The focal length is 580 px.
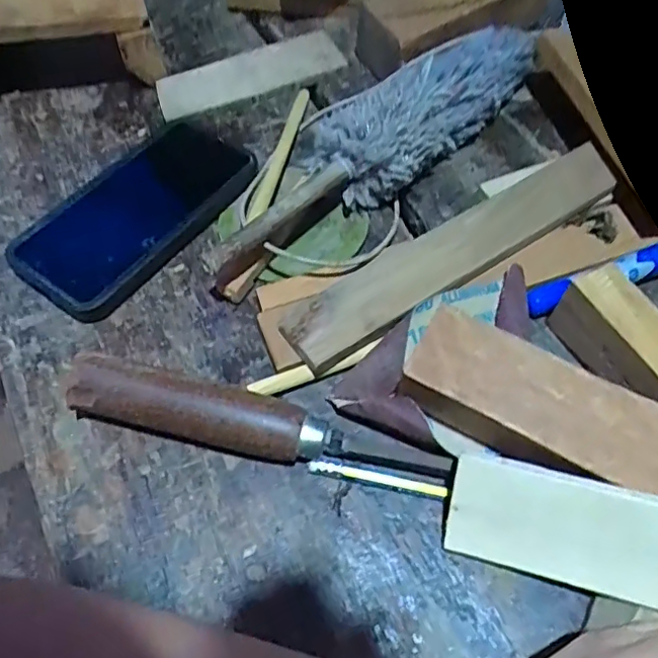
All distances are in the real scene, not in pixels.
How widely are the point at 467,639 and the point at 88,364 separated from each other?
22.8cm

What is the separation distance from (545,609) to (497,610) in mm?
23

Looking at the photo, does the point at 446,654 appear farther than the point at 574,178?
No

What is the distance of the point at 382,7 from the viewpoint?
18.29 inches

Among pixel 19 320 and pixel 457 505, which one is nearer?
pixel 457 505

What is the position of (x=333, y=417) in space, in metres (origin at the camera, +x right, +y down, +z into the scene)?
(0.003, 0.049, 0.321)

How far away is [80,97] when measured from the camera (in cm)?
45.7

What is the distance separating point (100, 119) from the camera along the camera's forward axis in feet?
1.458

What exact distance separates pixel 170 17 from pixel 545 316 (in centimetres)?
40.9

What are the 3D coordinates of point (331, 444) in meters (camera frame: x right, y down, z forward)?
(0.001, 0.059, 0.296)

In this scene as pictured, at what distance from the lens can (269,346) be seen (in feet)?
1.081

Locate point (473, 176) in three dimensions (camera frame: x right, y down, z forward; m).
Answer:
(0.106, -0.112, 0.424)

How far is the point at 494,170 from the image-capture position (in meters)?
0.426

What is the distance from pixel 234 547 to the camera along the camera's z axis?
0.939ft

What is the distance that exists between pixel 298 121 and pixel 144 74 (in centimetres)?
12.6

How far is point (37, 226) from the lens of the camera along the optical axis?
0.377m

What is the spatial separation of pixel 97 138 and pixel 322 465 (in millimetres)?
307

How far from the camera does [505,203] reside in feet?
1.237

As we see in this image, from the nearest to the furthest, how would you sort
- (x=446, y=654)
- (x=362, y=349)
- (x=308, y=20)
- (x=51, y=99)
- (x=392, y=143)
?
(x=446, y=654)
(x=362, y=349)
(x=392, y=143)
(x=51, y=99)
(x=308, y=20)

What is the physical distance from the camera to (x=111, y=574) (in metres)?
0.276

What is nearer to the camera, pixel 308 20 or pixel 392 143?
pixel 392 143

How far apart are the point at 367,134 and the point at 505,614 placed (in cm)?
28.1

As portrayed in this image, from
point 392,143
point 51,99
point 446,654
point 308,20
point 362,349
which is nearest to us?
point 446,654
